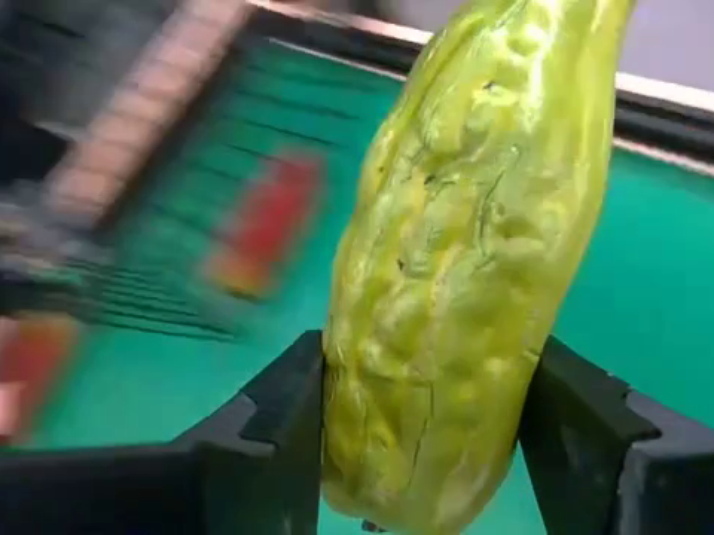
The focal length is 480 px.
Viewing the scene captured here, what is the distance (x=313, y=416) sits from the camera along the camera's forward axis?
0.254 feet

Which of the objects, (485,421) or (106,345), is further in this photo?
(106,345)

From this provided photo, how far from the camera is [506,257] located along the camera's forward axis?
8.0 centimetres

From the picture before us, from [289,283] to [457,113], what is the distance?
0.967 feet

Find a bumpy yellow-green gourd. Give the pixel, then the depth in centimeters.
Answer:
(473,254), 8.0 centimeters

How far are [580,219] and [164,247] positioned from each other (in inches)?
17.15

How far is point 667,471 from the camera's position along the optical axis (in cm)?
5.3

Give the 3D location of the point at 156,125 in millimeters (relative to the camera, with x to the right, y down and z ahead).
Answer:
(-216, -154, 535)

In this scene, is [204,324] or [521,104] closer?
[521,104]

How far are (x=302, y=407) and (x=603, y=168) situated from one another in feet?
0.216

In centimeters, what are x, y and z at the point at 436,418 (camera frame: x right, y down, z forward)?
(1.4, 2.6, 8.3)

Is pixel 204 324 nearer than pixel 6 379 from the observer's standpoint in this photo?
Yes

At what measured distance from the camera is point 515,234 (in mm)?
80

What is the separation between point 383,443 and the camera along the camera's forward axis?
8.5 centimetres

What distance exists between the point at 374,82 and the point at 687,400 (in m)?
0.321

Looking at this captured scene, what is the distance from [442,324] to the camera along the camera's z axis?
0.266 feet

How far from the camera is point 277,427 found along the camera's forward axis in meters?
0.064

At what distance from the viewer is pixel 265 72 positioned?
49.2 centimetres
